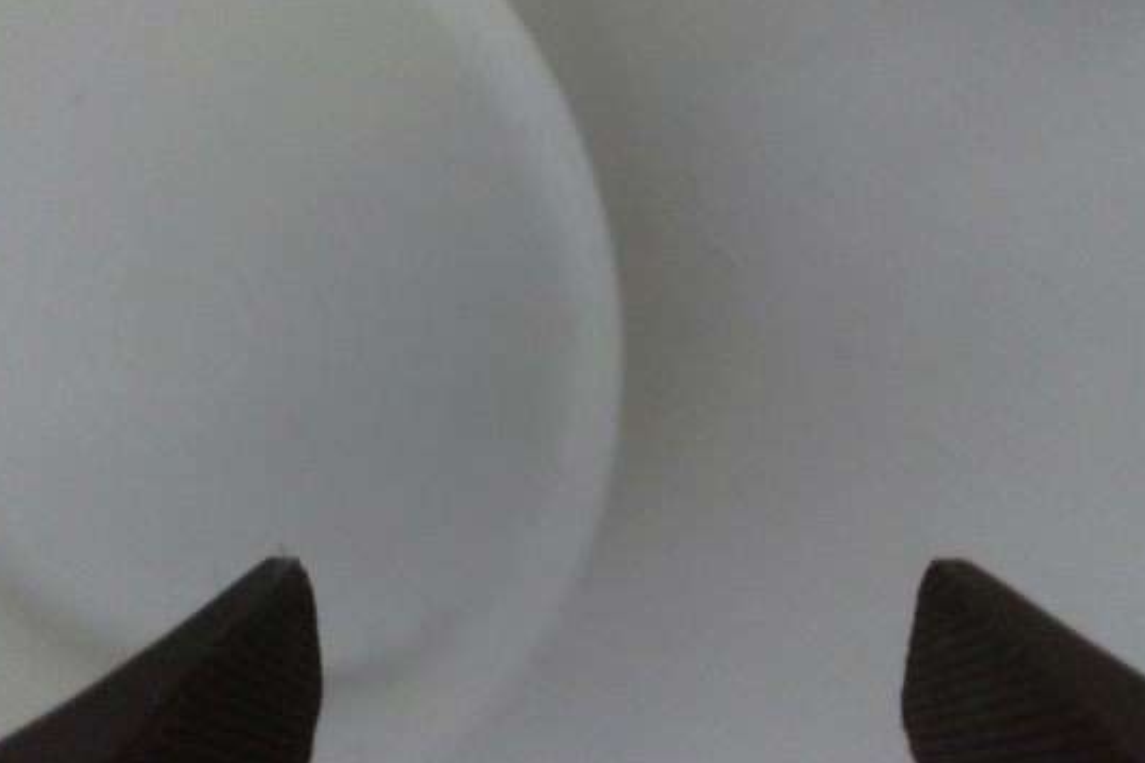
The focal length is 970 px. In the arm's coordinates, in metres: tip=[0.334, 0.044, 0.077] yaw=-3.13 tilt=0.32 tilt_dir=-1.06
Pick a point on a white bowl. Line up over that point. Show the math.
White bowl: pixel (236, 337)
Spot straight below the gripper: (645, 526)
Gap right in the image ≈ -0.082 m
Gap up in the image ≈ 0.037 m
Image right, in the arm's axes = (cos(yaw), sin(yaw)) = (cos(-3.13), sin(-3.13)) = (-1.000, -0.012)
Image up, in the arm's axes = (-sin(yaw), cos(yaw)) = (0.012, -1.000)
Move = gap right * image right + gap up * image up = -0.082 * (-1.000, -0.012) + 0.037 * (0.012, -1.000) = (0.082, -0.036) m
New position = tip + move = (0.334, 0.044) + (0.082, -0.036) = (0.416, 0.008) m
Length of the move = sqrt(0.082^2 + (-0.036)^2) = 0.090 m
Lined up to begin with (within 0.02 m)? 0.090 >= 0.02, so no
